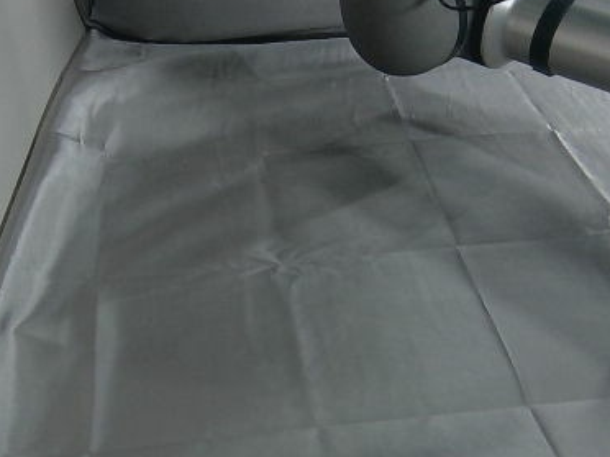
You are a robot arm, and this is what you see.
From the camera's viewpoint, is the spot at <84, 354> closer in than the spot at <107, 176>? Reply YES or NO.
YES

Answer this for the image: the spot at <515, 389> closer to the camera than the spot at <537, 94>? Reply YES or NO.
YES

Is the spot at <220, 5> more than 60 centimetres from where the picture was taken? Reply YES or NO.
YES

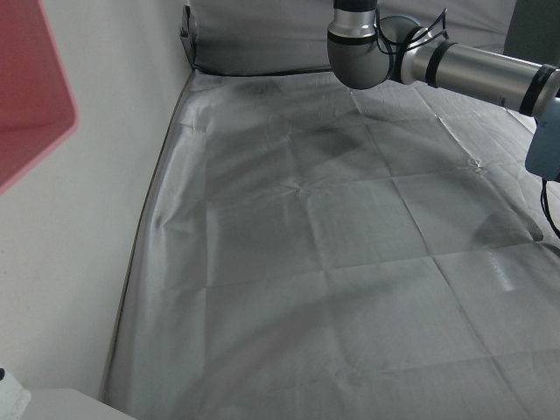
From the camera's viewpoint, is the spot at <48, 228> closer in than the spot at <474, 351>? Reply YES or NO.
YES

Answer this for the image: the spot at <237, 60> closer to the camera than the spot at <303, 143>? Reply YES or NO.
NO

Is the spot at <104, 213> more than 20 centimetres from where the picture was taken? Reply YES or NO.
YES

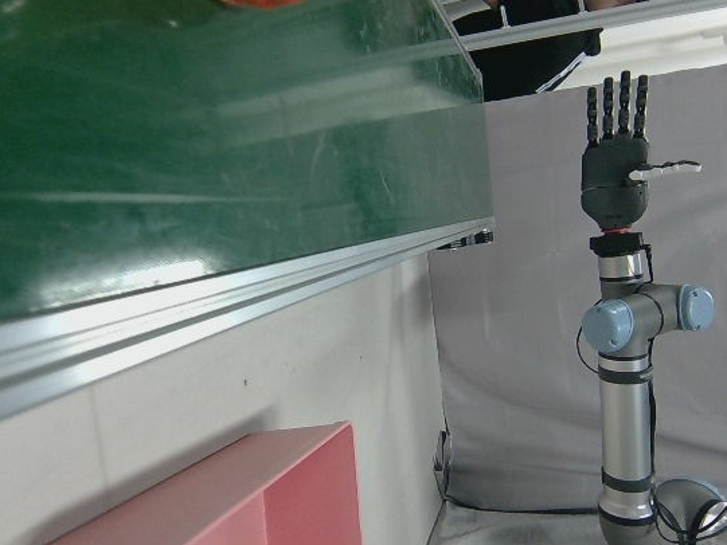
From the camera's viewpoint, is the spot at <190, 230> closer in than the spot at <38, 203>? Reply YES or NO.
NO

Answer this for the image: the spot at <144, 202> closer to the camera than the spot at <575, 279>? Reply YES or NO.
YES

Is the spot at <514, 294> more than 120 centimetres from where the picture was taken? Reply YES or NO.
YES

